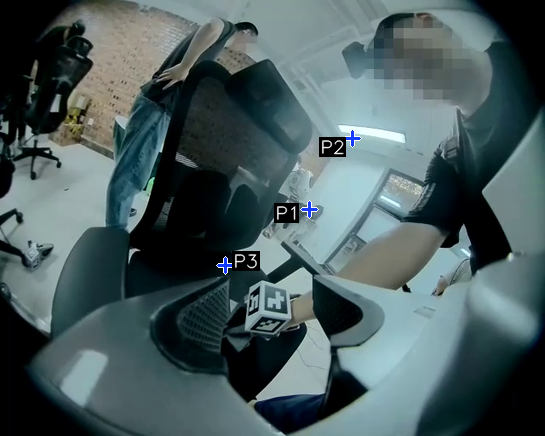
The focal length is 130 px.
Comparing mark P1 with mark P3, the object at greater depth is mark P1.
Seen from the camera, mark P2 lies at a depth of 2.4 m.
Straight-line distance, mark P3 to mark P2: 3.4 m.
